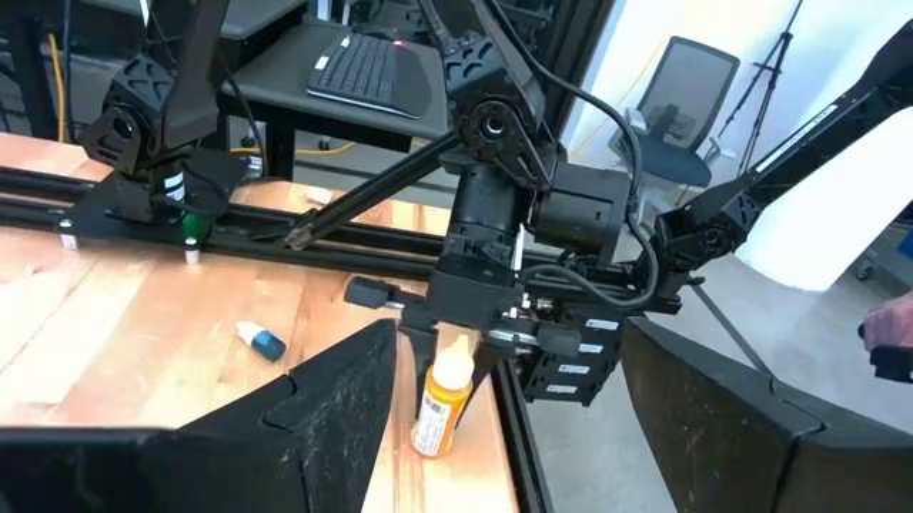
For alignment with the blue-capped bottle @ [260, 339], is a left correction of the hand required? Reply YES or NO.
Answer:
YES
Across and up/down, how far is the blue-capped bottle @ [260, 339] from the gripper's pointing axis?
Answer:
It's 186 mm left and 146 mm down.
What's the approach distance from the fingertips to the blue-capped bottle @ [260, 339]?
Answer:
Around 257 mm forward.
